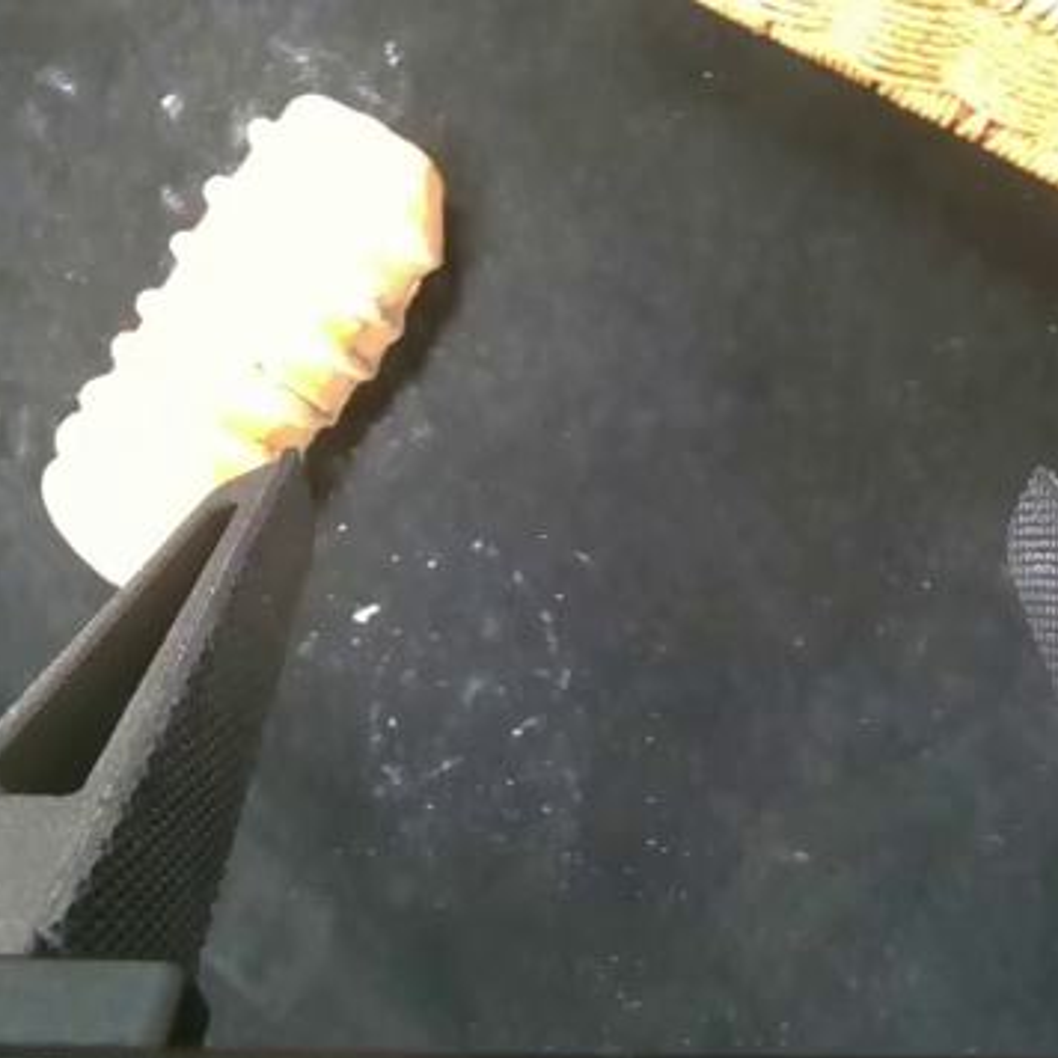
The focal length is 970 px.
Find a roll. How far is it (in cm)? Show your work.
Position in the image: (254, 331)
Opposite edges: (104, 574), (385, 130)
Apparent size = √((385 - 104)² + (574 - 130)²) = 525 px
Actual size ≈ 15.1 cm
Distance from the camera = focal length · actual size / apparent size = 970 · 15.1 / 525 = 27.9 cm
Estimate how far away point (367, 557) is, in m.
0.282
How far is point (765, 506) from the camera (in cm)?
25.3
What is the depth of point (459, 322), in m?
0.276
